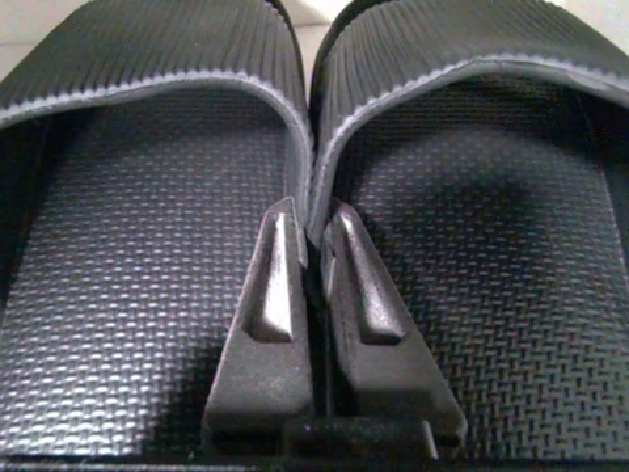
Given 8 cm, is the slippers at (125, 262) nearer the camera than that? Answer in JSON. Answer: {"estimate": false}
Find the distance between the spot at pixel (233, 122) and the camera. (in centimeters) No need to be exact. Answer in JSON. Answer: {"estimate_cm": 14}
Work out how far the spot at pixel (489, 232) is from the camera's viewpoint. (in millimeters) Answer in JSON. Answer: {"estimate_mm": 135}
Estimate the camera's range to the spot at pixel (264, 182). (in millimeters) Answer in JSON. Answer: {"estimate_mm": 138}
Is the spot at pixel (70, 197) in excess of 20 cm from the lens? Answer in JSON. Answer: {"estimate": false}
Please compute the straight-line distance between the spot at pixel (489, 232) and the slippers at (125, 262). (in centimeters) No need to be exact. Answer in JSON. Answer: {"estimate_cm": 11}
